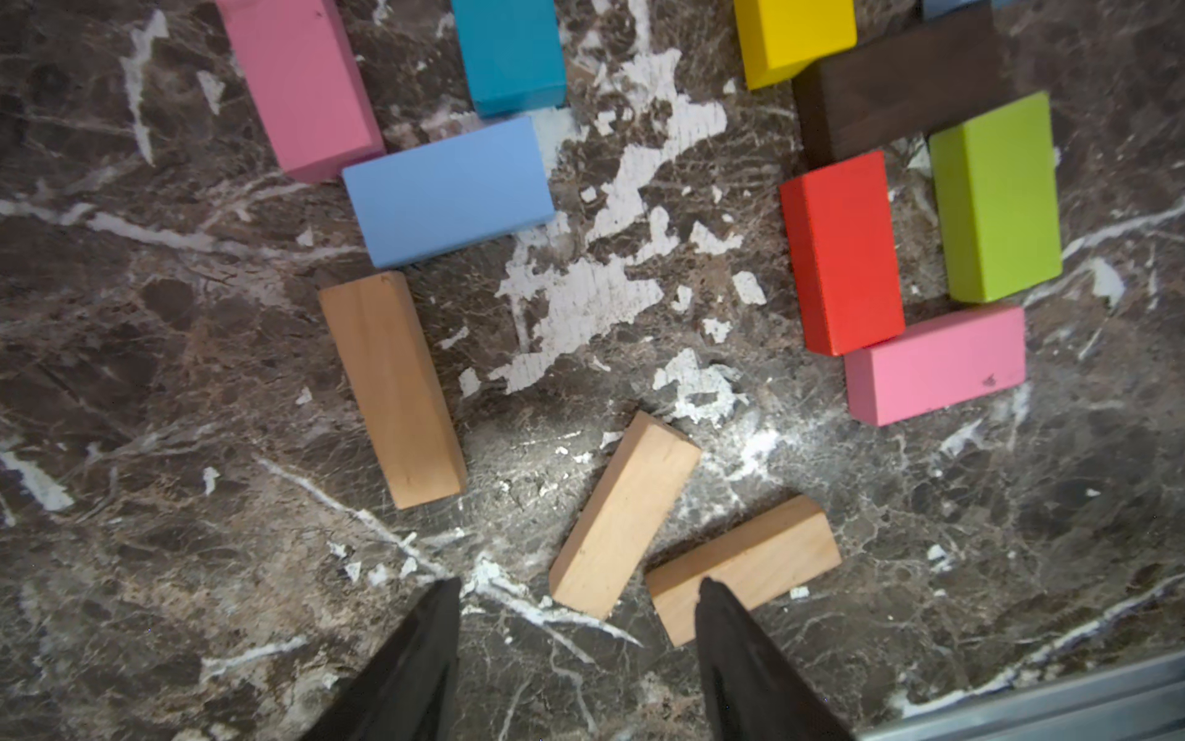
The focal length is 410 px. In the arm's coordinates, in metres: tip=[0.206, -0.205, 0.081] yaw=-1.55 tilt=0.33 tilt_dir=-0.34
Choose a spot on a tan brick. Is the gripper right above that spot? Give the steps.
Tan brick: at (392, 391)
Where the gripper would land: (558, 475)
Gap right in the picture ≈ -0.056 m
Gap up in the picture ≈ 0.036 m
Picture right, in the arm's axes = (cos(yaw), sin(yaw)) = (cos(-1.55), sin(-1.55)) = (0.021, -1.000)
Picture up, in the arm's axes = (-sin(yaw), cos(yaw)) = (1.000, 0.021)
Move = gap right × picture right + gap up × picture up = -0.056 × (0.021, -1.000) + 0.036 × (1.000, 0.021) = (0.035, 0.057) m
Target = tip + move = (0.206, -0.205) + (0.035, 0.057) = (0.241, -0.148) m
Distance to move = √(0.035² + 0.057²) = 0.067 m
Lined up (within 0.02 m)? 0.067 ≥ 0.02, so no
